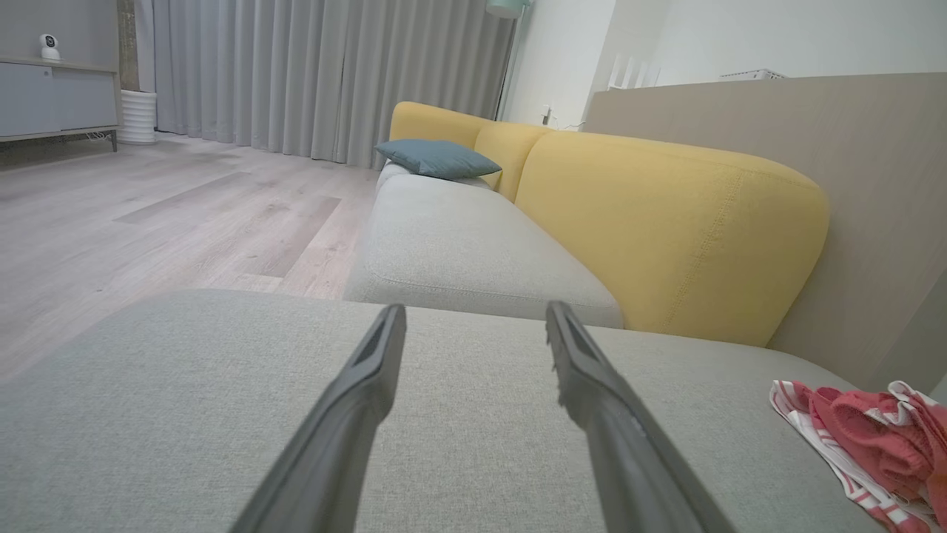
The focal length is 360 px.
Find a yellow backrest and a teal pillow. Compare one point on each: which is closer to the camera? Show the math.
Yellow backrest: at (692, 223), depth ≈ 67.7 cm
Teal pillow: at (442, 160), depth ≈ 167.1 cm
Depths: 67.7 < 167.1
Answer: yellow backrest
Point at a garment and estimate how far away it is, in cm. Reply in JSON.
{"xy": [800, 409], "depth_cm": 39.7}
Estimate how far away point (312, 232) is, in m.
1.665
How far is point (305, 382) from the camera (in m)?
0.309
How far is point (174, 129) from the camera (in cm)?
312.4
